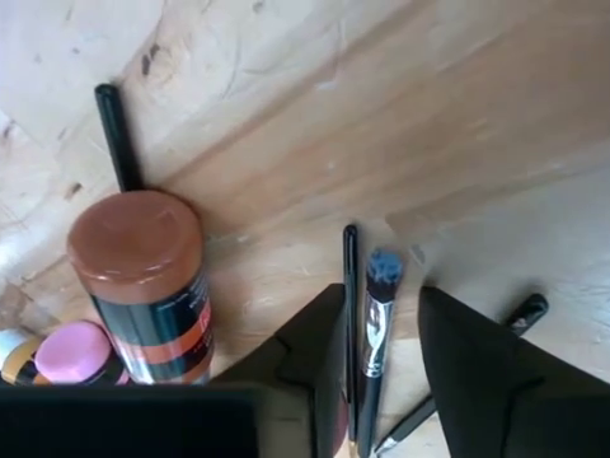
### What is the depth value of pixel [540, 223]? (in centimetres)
7.7

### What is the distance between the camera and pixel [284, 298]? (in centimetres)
13.8

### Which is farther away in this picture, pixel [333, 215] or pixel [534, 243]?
pixel [333, 215]

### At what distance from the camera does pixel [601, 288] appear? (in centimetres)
8.0

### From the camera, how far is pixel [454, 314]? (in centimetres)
8.2

